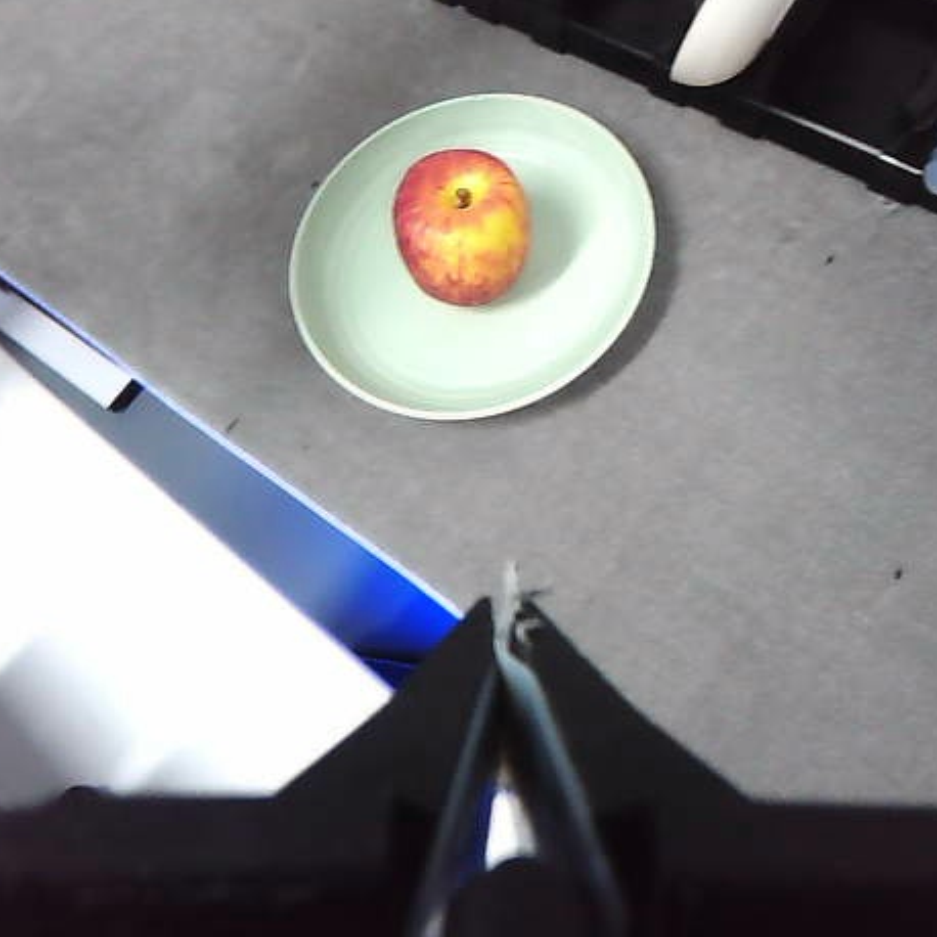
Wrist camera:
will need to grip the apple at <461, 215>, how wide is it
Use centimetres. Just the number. 6.6
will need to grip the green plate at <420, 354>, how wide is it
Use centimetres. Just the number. 19.6
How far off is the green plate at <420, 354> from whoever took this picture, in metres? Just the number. 0.495
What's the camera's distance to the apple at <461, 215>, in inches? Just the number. 17.5
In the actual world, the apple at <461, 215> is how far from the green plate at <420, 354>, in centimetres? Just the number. 8.3
